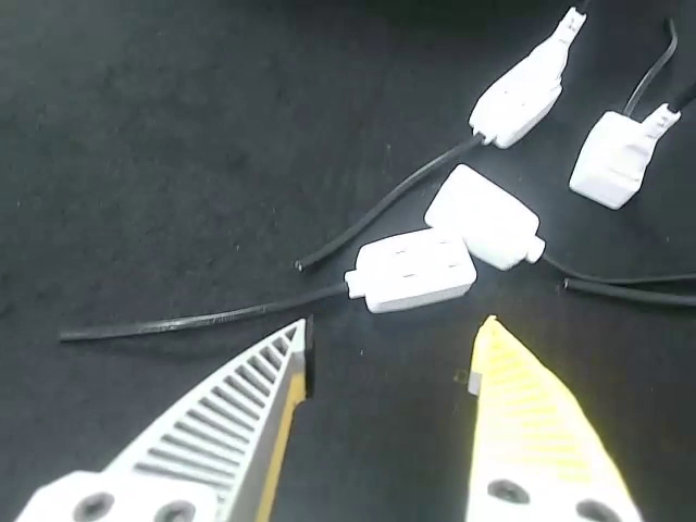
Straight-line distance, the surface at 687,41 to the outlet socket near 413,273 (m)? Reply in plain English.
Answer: About 0.284m.
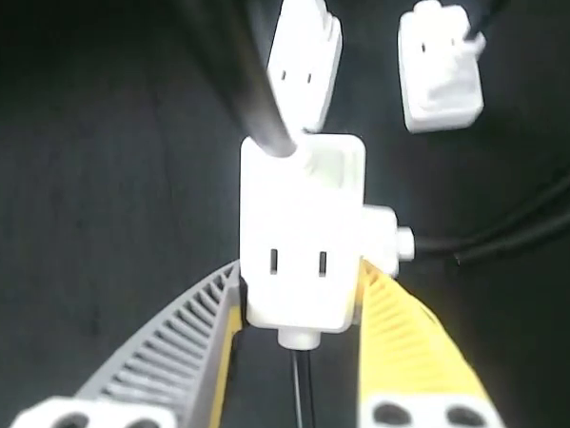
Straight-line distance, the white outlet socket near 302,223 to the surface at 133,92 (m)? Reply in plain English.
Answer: About 0.154m.
